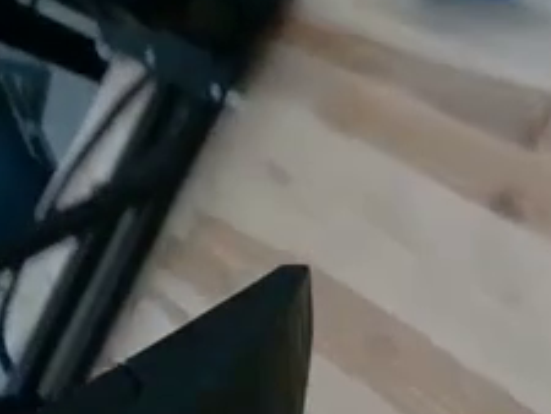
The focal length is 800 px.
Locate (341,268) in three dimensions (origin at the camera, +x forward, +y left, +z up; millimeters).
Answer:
(548, -47, -42)

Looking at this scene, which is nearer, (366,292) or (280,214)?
(366,292)

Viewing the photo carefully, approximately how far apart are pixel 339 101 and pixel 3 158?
1.216 metres

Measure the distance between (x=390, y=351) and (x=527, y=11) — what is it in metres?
0.236

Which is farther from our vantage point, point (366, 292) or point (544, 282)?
point (366, 292)

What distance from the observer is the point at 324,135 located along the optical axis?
1.939 ft

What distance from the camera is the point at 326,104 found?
59.7cm

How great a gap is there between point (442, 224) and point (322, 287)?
0.336 feet

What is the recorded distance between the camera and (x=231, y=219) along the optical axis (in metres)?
0.638

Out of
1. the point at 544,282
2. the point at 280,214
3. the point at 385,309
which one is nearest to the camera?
the point at 544,282

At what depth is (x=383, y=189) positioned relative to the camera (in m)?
0.539

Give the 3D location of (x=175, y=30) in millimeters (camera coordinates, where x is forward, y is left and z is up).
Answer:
(656, 76, 141)

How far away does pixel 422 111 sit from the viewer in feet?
1.751

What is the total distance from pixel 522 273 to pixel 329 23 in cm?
26.7

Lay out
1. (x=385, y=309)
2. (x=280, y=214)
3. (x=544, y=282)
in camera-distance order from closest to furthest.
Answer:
(x=544, y=282) < (x=385, y=309) < (x=280, y=214)

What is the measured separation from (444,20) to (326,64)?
0.105 m

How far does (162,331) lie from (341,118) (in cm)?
22.3

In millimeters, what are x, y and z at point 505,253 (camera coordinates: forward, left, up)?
(462, -138, -28)

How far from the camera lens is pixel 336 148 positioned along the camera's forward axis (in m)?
0.580

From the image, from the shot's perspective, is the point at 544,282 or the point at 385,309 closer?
the point at 544,282

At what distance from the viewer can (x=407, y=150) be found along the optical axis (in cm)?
53.4

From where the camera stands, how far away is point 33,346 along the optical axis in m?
0.739

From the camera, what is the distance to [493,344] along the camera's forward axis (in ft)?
1.489
